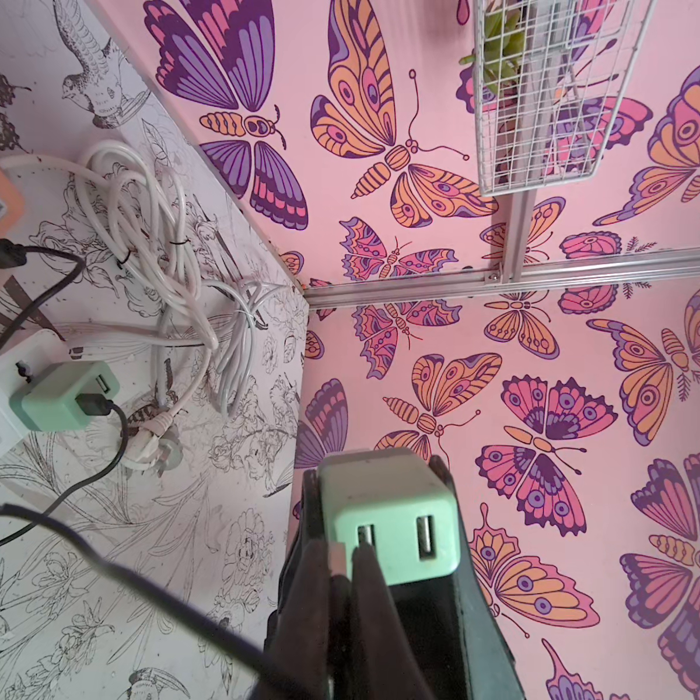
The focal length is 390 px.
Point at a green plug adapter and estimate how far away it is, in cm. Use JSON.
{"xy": [388, 504], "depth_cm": 11.9}
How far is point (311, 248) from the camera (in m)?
0.72
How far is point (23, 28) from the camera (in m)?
0.30
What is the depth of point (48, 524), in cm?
29.5
